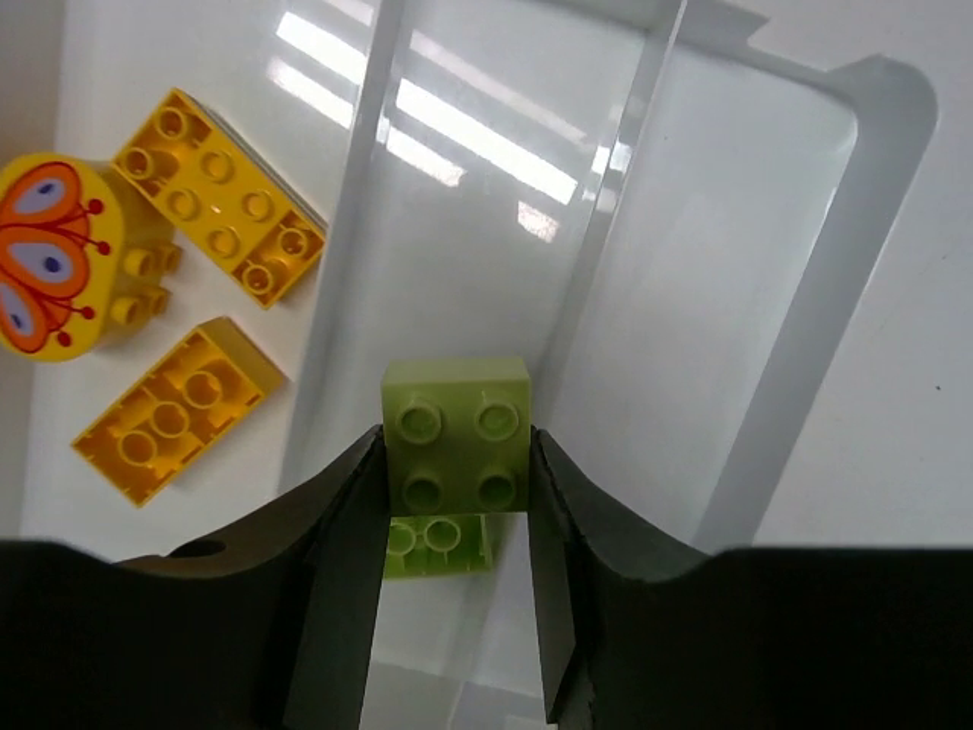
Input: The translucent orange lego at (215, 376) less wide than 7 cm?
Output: Yes
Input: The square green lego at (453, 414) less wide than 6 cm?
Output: Yes
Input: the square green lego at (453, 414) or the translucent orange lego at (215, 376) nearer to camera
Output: The square green lego is in front.
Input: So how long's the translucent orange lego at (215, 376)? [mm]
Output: Estimated 67 mm.
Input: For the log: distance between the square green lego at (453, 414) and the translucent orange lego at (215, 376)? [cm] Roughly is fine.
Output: That's roughly 11 cm.
